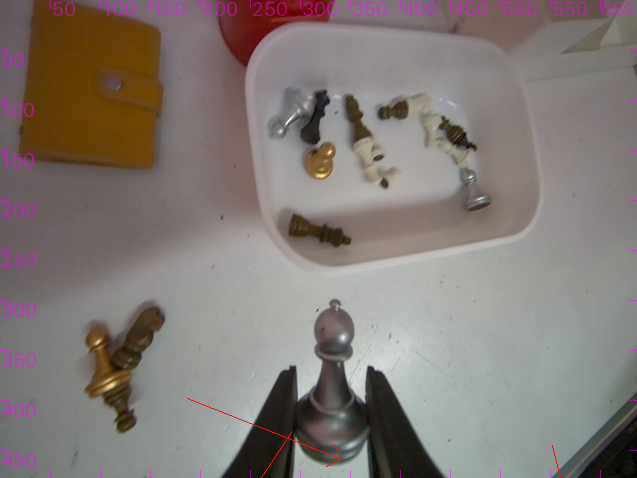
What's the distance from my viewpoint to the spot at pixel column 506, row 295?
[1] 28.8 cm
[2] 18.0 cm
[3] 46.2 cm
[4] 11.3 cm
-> [1]
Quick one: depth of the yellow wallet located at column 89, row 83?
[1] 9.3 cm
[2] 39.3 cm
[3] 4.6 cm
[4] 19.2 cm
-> [4]
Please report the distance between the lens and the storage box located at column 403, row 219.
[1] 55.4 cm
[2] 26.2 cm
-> [2]
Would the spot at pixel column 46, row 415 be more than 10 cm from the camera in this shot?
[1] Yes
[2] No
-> [1]
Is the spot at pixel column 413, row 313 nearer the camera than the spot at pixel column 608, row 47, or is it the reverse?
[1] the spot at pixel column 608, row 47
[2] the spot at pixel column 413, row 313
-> [2]
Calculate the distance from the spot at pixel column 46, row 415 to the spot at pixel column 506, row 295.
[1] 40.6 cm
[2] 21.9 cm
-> [1]
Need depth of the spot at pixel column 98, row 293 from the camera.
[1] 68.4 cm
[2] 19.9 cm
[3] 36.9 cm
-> [2]
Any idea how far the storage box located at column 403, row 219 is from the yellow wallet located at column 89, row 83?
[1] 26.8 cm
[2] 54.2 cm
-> [1]
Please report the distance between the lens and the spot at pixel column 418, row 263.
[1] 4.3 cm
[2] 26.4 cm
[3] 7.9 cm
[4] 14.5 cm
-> [2]
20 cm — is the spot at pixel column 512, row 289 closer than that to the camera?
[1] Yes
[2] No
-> [2]
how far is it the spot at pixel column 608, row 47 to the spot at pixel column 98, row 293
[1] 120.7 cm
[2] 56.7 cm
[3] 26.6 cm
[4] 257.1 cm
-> [2]
